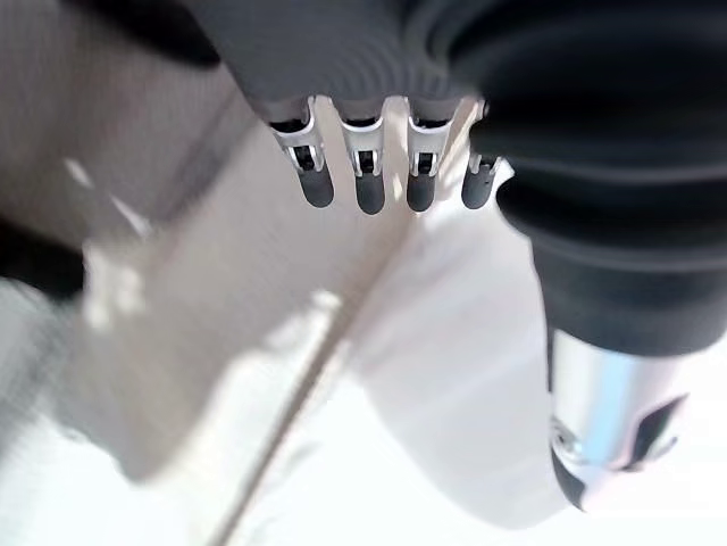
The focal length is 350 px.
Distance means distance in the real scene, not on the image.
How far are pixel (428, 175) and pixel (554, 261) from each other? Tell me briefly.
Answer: Best guess: 10.8 centimeters.
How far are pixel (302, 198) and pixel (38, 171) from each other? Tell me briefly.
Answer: Best guess: 45.8 centimeters.
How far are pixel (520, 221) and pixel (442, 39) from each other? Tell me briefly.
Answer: Best guess: 3.5 centimeters.
